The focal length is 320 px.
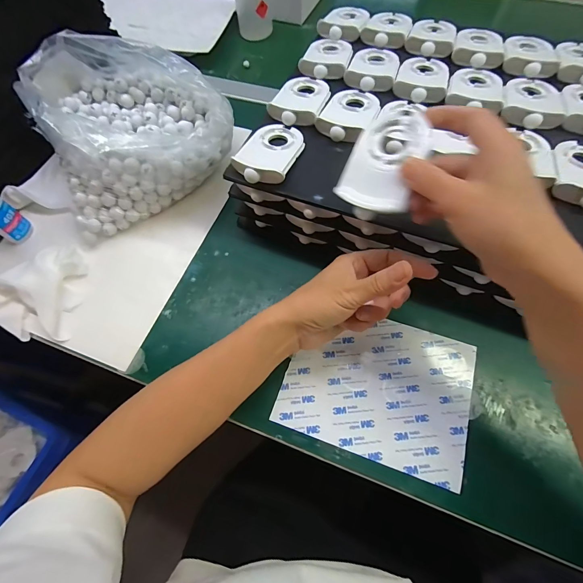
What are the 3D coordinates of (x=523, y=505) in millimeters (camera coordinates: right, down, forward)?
(196, 181, 270)

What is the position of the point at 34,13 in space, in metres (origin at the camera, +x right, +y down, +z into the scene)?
(-0.319, -0.346, 0.397)

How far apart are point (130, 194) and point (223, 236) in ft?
0.39

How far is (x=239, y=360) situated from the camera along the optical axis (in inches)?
10.81

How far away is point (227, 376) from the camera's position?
27.4 centimetres

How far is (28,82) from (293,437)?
1.724ft

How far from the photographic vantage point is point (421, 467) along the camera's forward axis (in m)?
0.28

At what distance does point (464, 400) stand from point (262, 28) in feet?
2.33

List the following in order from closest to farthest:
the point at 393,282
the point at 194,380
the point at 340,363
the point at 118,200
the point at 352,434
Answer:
the point at 393,282 < the point at 194,380 < the point at 352,434 < the point at 340,363 < the point at 118,200

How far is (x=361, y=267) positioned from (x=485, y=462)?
0.20m

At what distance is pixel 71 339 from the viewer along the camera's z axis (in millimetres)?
347

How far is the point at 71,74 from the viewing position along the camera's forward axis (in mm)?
441

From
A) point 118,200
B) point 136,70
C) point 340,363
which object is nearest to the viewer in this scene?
point 340,363

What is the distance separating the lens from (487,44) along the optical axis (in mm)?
403

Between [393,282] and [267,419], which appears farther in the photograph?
[267,419]

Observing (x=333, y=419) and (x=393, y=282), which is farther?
(x=333, y=419)

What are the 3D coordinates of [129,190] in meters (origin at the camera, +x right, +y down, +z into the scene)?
(-0.191, -0.119, 0.378)

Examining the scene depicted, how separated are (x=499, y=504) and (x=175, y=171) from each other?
0.46 meters

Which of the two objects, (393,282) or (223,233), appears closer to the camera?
(393,282)

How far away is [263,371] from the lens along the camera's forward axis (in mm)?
287

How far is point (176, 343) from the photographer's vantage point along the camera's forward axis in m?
0.34

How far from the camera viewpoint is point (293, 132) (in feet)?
1.15

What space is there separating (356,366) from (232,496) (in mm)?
282
